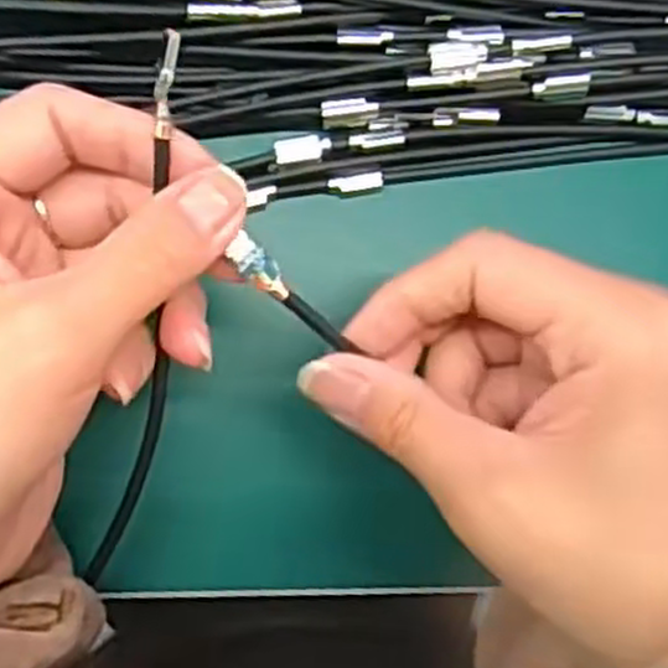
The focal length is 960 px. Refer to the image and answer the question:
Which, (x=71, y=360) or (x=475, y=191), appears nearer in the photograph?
(x=71, y=360)

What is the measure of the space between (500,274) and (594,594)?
0.246 feet

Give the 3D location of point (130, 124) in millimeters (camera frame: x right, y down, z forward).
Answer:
(-49, -50, 227)

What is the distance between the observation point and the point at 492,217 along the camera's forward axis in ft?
3.237

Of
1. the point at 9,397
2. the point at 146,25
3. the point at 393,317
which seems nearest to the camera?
the point at 9,397

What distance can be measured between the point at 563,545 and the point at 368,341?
0.068 m

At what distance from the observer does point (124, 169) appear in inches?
9.21

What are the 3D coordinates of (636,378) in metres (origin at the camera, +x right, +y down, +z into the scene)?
(0.067, 0.010, 0.214)

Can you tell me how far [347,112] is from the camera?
0.289 meters

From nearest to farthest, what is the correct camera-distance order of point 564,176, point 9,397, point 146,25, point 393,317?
point 9,397, point 393,317, point 146,25, point 564,176

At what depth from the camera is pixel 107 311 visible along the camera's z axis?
204 mm

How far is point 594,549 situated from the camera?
0.216 metres

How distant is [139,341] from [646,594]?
13.2 centimetres

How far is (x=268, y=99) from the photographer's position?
0.288m

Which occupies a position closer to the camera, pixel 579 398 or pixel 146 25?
pixel 579 398

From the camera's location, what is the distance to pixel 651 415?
0.215 metres

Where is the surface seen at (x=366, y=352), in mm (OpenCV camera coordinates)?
(8, 5, 246)

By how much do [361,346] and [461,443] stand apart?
3.7 centimetres

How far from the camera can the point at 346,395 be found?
9.47 inches

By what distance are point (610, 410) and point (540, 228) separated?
2.551 ft

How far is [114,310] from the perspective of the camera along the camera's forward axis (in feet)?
0.673

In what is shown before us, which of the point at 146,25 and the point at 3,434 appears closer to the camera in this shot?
the point at 3,434

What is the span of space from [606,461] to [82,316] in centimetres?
11.9
